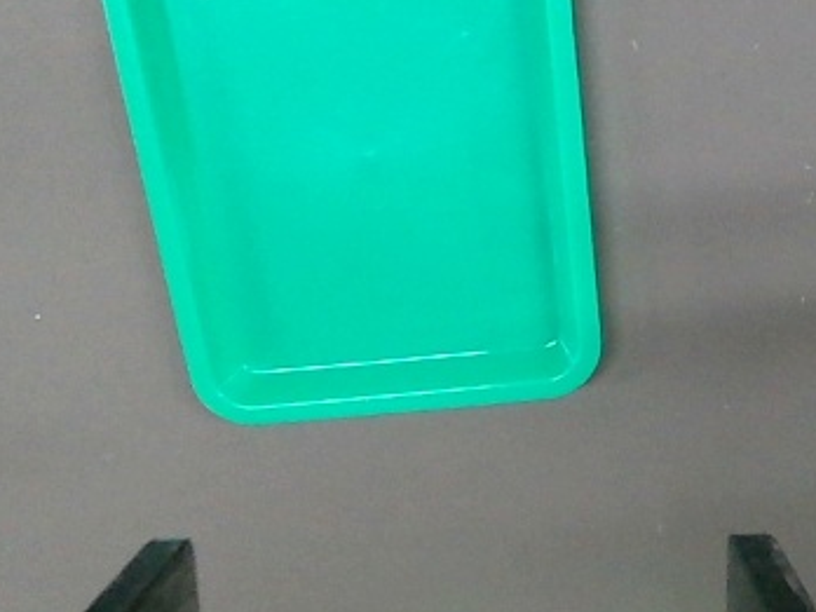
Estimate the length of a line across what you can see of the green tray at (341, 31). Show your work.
Physical span ≈ 26.4 cm
Edges: (139, 162), (579, 112)
Apparent span = √((579 − 139)² + (162 − 112)²) = 443 px
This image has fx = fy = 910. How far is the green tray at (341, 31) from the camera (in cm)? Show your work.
Depth = focal length × physical span ÷ apparent span = 910 × 26.4 ÷ 443 = 54.2 cm
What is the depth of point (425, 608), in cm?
66.5
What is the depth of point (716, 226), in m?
0.576
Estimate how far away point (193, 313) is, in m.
0.567
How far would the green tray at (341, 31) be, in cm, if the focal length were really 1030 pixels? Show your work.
Depth = focal length × physical span ÷ apparent span = 1030 × 26.4 ÷ 443 = 61.4 cm
